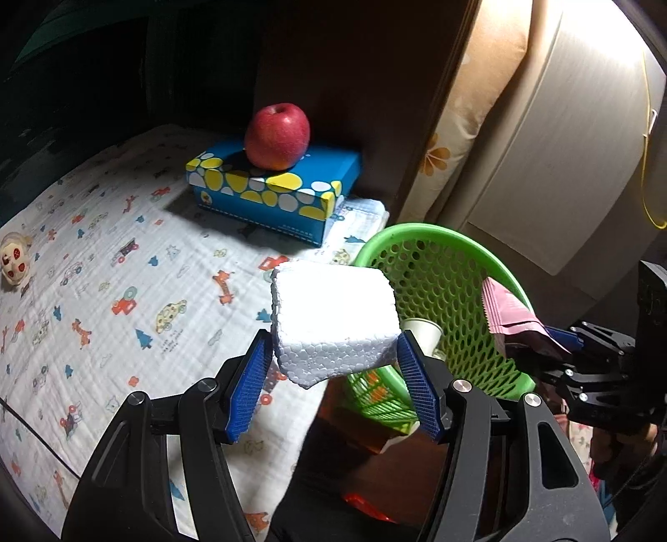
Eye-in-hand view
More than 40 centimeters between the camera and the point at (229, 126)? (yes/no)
yes

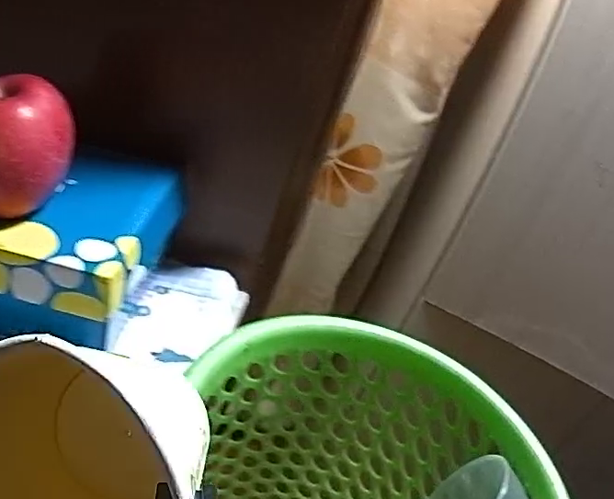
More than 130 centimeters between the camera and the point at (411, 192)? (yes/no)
no

